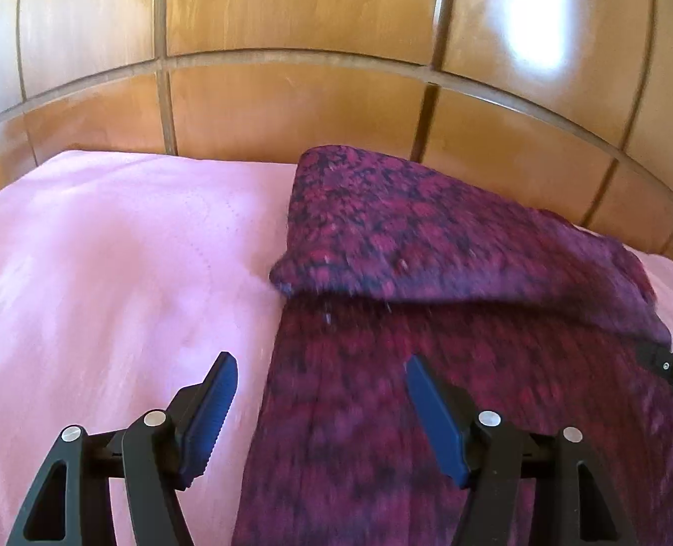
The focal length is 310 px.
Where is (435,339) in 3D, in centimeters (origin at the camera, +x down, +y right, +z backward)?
(4.0, 6.1, -17.9)

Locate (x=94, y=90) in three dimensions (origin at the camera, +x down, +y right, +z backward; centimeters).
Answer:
(-31.6, -40.2, -32.9)

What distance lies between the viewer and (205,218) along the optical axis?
0.302 m

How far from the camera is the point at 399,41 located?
320mm

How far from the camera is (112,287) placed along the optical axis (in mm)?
210

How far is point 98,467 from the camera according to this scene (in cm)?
5.0

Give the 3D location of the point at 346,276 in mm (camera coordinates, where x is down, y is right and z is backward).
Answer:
(2, 6, -187)

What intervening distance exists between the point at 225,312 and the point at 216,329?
17mm

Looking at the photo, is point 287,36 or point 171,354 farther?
point 287,36

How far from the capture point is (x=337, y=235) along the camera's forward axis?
0.205 m

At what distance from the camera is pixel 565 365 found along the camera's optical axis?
6.47 inches

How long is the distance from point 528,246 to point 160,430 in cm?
25.6

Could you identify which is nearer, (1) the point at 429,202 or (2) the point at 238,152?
(1) the point at 429,202

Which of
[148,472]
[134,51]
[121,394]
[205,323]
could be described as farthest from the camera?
[134,51]

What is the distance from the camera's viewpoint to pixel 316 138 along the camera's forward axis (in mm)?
427

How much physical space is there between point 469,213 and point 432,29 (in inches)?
11.30

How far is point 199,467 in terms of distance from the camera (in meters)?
0.062

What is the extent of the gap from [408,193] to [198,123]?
35.6 centimetres

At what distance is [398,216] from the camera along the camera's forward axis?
22.1cm

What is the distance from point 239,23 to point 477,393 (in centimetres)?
47.3

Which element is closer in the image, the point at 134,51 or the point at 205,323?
the point at 205,323

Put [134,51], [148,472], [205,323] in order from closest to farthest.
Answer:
[148,472] < [205,323] < [134,51]

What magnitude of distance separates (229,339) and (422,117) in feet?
1.295
